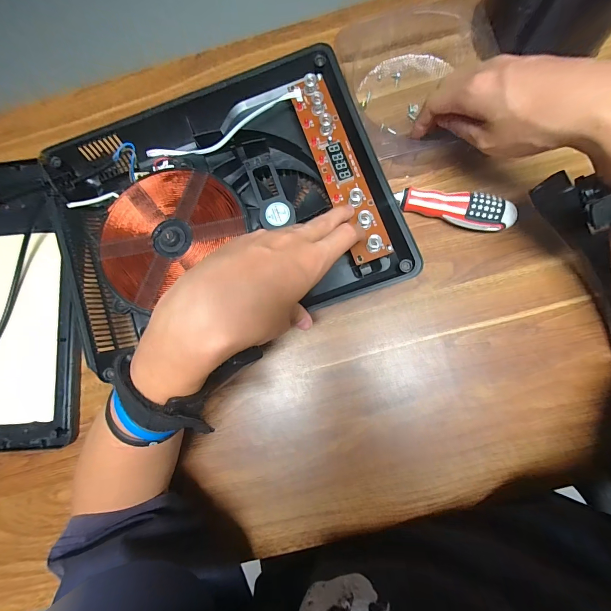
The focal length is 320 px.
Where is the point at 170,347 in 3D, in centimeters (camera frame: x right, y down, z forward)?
(-7.9, 2.5, 18.7)

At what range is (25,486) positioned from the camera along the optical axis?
1.186ft

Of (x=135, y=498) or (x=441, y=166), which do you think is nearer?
(x=135, y=498)

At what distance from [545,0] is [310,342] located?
433 millimetres

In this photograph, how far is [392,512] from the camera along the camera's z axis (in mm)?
325

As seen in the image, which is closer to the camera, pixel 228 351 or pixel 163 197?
pixel 228 351

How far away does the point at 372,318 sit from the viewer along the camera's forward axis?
0.350m

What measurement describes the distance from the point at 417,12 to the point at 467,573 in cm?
57.6

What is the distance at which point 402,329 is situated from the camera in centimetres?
34.7

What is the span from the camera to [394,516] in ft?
1.062

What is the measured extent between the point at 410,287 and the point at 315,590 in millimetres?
289

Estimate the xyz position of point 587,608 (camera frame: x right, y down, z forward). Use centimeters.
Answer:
(16.3, 17.5, 18.3)

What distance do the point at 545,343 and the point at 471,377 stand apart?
0.282 ft

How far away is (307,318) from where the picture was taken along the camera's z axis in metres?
0.297

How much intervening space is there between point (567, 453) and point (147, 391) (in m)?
0.392

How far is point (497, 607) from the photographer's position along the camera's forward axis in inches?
7.99

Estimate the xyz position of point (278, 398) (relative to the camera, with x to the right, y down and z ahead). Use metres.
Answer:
(-0.029, 0.102, 0.348)

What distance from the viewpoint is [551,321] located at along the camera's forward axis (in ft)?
1.104

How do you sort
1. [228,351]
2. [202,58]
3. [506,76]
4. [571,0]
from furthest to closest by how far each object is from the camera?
[202,58] > [571,0] > [506,76] > [228,351]

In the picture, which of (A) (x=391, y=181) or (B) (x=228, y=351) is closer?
(B) (x=228, y=351)

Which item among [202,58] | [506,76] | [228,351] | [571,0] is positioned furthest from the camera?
[202,58]

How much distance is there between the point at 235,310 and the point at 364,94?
348mm

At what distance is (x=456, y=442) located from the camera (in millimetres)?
329
